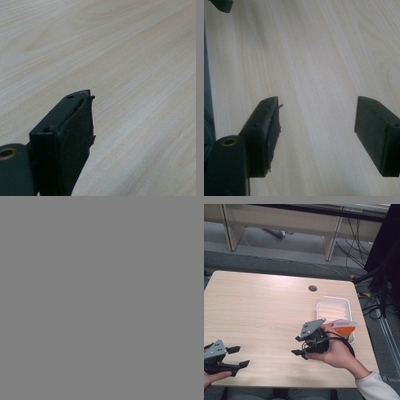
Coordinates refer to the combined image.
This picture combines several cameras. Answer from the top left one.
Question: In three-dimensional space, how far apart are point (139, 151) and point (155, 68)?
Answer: Roughly 92 mm.

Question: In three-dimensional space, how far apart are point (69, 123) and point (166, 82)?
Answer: Roughly 153 mm.

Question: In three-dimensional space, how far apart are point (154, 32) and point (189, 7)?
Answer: Roughly 88 mm.

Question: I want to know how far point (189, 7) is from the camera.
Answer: Roughly 297 mm.

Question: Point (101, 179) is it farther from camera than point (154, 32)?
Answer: No.

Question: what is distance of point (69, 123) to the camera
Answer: Roughly 77 mm.

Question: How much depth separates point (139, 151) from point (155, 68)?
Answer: Roughly 54 mm.

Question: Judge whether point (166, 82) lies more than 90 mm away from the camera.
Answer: Yes.

